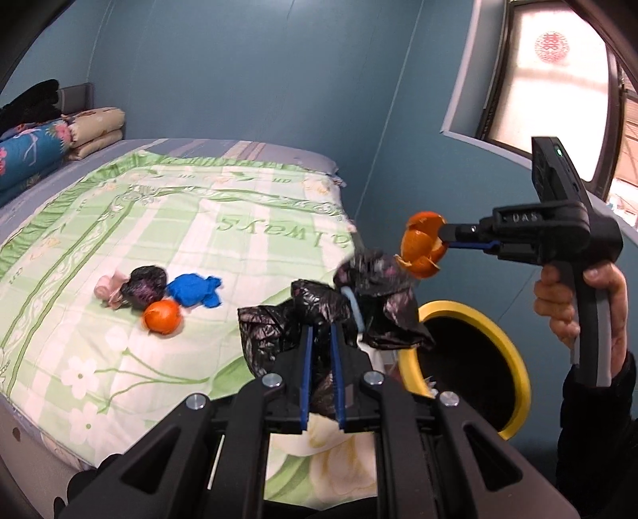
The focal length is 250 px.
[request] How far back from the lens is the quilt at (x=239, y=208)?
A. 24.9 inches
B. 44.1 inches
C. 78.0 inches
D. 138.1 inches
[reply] A. 24.9 inches
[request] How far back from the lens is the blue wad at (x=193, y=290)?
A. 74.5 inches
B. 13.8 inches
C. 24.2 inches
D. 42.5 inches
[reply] B. 13.8 inches
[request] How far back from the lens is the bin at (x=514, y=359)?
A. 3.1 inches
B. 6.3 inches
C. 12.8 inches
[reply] C. 12.8 inches
